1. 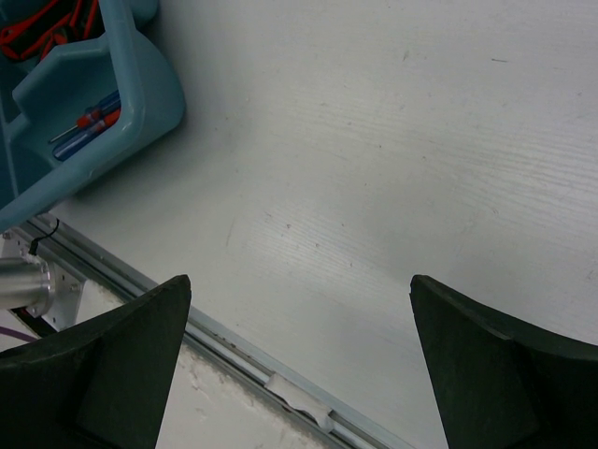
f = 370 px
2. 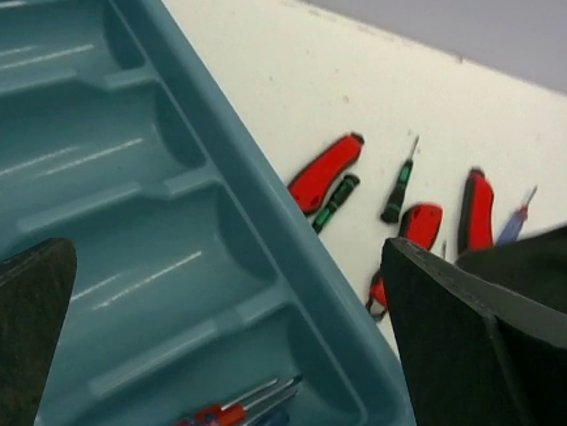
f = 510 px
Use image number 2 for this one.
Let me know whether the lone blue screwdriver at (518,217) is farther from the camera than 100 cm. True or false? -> False
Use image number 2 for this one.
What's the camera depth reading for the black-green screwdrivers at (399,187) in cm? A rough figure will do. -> About 57 cm from the camera.
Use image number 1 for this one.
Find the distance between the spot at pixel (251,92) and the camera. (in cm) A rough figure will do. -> I'd estimate 33 cm.
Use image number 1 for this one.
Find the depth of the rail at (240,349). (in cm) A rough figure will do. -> Somewhere near 34 cm.
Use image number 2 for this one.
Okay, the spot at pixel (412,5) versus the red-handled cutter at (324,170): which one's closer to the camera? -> The red-handled cutter at (324,170) sits closer.
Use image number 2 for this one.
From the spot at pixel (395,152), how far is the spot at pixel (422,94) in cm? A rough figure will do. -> Roughly 12 cm in a straight line.
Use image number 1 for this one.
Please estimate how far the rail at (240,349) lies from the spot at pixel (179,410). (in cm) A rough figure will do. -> Roughly 10 cm.
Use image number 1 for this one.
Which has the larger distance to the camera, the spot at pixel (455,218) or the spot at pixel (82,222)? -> The farther one is the spot at pixel (82,222).
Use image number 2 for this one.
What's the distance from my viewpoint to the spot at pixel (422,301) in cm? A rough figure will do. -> That's 12 cm.
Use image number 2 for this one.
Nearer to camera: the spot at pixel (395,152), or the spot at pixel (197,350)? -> I'd say the spot at pixel (197,350).
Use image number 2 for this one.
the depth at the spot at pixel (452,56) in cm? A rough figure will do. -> Maybe 75 cm.
